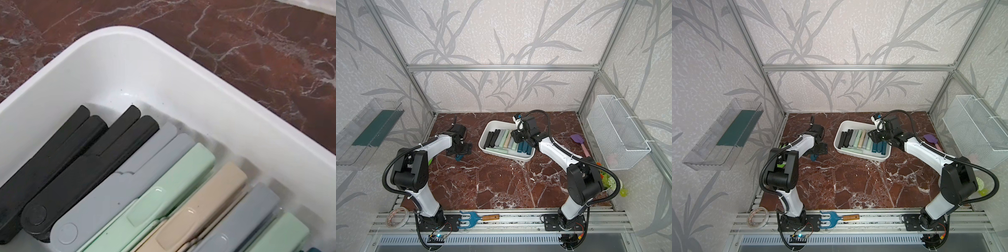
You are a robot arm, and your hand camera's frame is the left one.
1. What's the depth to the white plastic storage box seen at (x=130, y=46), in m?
About 0.309m
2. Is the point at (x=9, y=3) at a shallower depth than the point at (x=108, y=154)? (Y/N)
N
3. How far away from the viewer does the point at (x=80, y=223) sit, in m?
About 0.255m
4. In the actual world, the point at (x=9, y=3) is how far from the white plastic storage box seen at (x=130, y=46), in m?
About 0.245m
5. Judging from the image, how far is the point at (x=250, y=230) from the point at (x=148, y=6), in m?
About 0.287m
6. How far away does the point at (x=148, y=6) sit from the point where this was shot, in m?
About 0.419m
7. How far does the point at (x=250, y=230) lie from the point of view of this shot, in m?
About 0.235m
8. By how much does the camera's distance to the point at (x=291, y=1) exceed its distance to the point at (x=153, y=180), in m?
About 0.141m
